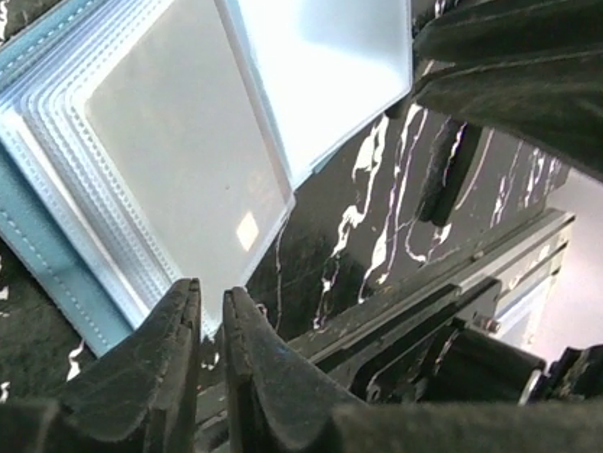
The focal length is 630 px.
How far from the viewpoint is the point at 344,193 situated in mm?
268

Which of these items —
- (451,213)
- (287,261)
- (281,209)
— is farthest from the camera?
(451,213)

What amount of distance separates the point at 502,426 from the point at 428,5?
0.879 ft

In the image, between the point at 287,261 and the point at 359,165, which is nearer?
the point at 287,261

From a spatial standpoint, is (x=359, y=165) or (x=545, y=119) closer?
(x=545, y=119)

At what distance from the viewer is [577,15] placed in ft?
0.519

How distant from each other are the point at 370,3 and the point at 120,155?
0.347ft

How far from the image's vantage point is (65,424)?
3.9 centimetres

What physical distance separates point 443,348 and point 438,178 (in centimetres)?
12.3

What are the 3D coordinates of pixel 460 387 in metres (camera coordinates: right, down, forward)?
(0.095, 0.098, 0.396)

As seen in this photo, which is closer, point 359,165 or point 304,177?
point 304,177

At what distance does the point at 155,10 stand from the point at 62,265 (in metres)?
0.064

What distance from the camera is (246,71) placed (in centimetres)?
17.0

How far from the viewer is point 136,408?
75 mm

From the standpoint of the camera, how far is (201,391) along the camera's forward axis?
0.227 metres

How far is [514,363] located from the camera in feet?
1.286

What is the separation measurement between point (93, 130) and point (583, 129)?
0.412 feet

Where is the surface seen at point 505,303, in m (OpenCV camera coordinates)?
(0.166, 0.063, 0.543)

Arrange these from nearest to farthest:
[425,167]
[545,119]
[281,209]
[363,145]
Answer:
[545,119]
[281,209]
[363,145]
[425,167]

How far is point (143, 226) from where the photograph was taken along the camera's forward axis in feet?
0.483

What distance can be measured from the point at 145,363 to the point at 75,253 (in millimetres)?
65

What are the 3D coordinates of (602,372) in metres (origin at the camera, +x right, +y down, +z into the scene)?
(0.164, 0.080, 0.366)

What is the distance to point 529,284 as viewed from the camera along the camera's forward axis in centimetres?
59.4
